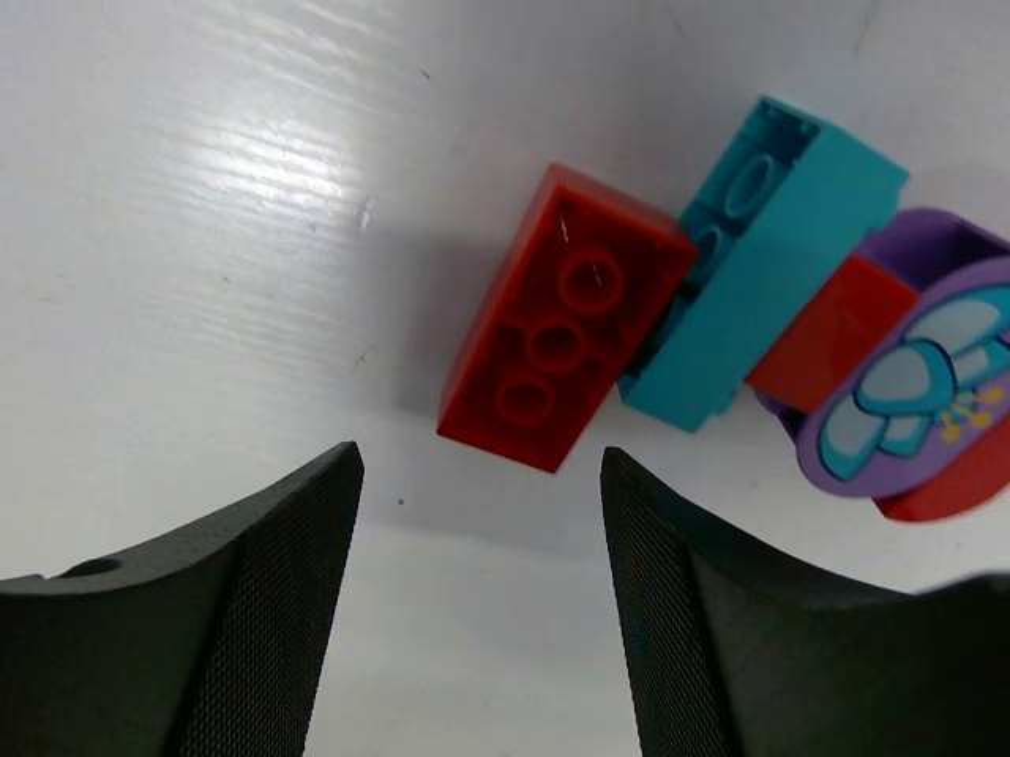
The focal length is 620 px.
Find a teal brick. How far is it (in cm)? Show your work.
Location: (756, 261)
Edge pixels: (652, 415), (843, 131)
Apparent size = √((843 - 652)² + (415 - 131)²) = 342 px
Physical size ≈ 6.2 cm
Depth = focal length · physical size / apparent size = 620 · 6.2 / 342 = 11.2 cm
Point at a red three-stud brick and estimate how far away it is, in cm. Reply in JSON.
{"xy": [565, 316], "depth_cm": 12.8}
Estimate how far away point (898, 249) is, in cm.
12.8
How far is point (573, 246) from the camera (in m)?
0.120
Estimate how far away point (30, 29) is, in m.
0.120
